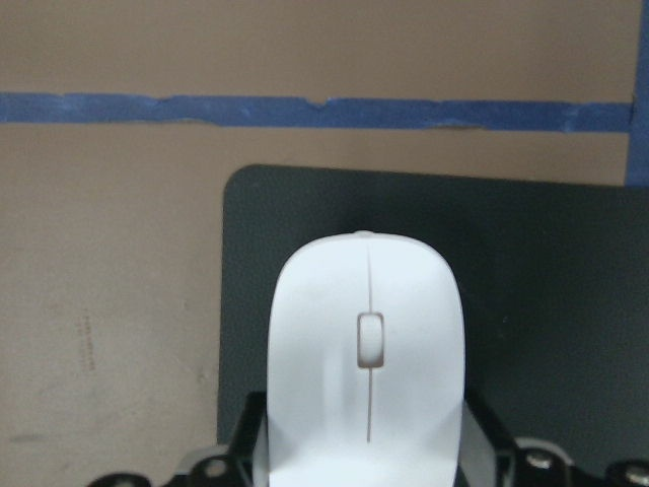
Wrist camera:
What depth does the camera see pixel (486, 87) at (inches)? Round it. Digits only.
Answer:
6
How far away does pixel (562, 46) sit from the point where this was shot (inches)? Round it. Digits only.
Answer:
6
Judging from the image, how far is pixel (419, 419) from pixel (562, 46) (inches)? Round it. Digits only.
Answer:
5
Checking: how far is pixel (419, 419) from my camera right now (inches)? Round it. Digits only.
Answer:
5
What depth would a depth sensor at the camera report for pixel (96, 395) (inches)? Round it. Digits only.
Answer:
7
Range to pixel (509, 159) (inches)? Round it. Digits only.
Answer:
6
